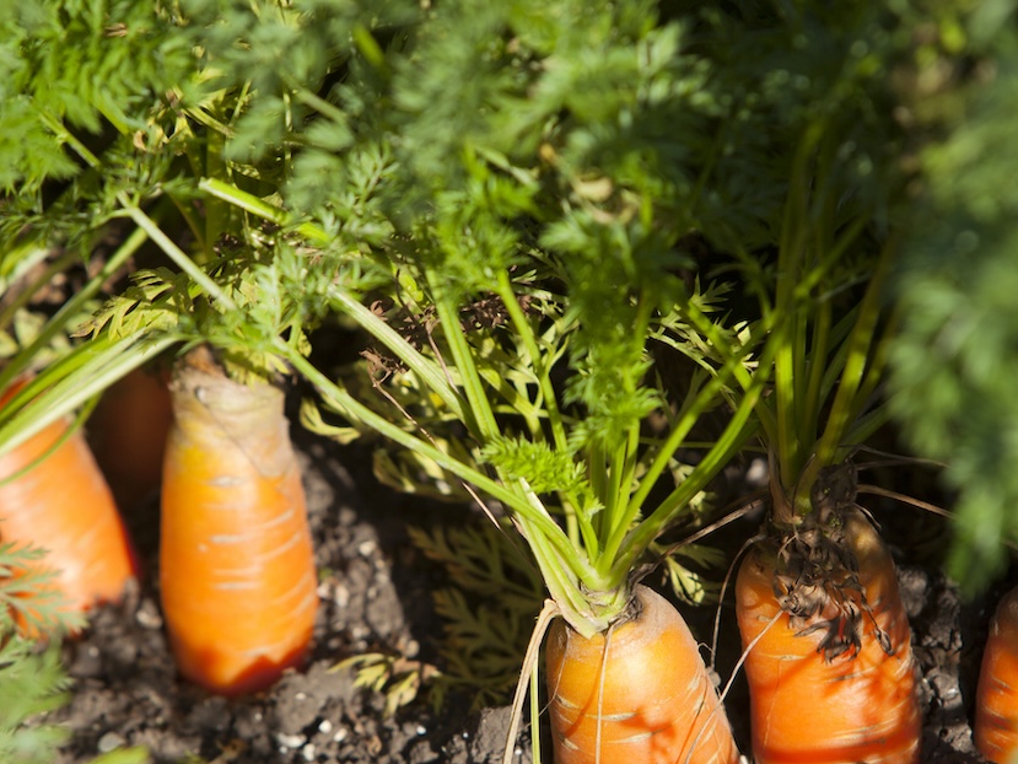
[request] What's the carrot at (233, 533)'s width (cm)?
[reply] 4.0 cm.
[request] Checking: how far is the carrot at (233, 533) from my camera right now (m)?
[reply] 0.376 m.
